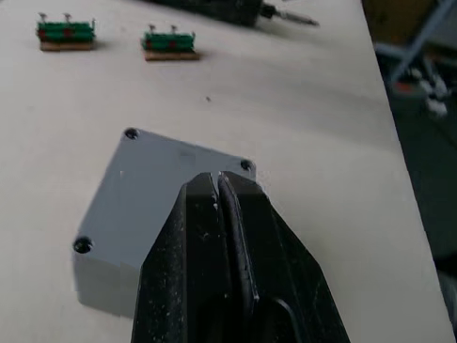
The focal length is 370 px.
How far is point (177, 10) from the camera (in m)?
0.393
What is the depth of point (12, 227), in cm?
20.5
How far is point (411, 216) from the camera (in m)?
0.260
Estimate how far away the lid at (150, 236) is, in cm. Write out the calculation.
Real size ≈ 9.4 cm
Edge pixels: (114, 314), (195, 143)
Apparent size = √((195 - 114)² + (314 - 143)²) = 189 px
Distance = focal length × real size / apparent size = 370 × 9.4 / 189 = 18.4 cm
